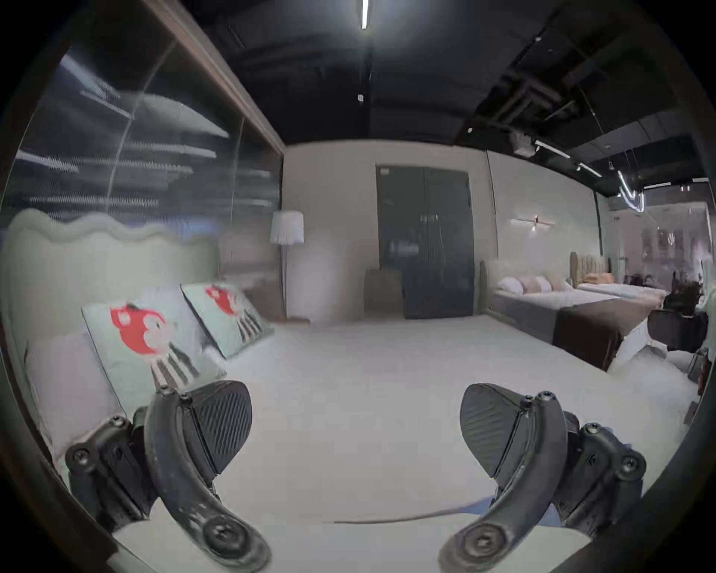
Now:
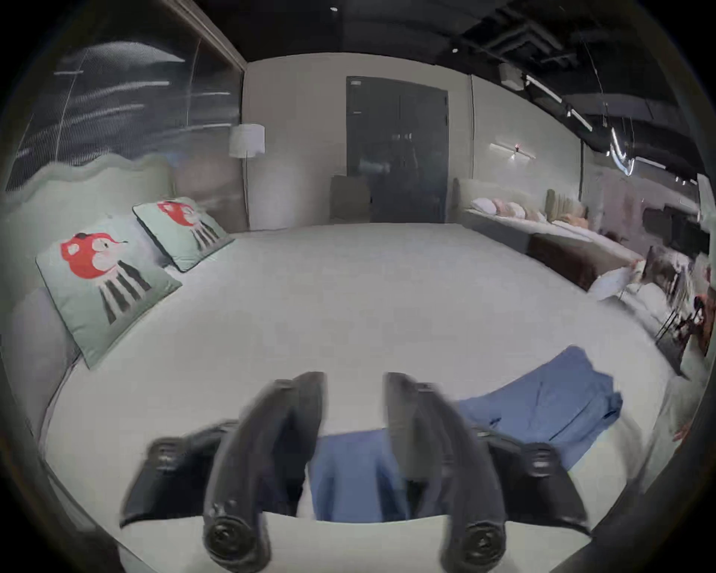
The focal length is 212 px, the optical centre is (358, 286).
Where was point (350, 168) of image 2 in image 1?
[382, 256]
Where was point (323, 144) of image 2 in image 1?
[357, 233]
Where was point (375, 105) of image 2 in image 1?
[403, 193]
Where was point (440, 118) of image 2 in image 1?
[463, 200]
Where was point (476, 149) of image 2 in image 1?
[499, 227]
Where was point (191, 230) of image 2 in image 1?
[235, 320]
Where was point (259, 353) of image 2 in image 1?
[307, 458]
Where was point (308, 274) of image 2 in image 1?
[347, 383]
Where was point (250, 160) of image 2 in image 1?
[289, 246]
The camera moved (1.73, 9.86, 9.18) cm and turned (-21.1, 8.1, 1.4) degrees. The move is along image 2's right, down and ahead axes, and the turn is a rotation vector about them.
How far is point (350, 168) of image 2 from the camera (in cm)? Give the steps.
In image 1: (382, 256)
Lens distortion: too large to triangulate
Estimated depth ≈ 244.7 cm
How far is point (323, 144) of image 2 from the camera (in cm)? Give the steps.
In image 1: (357, 233)
Lens distortion: too large to triangulate
Estimated depth ≈ 225.7 cm
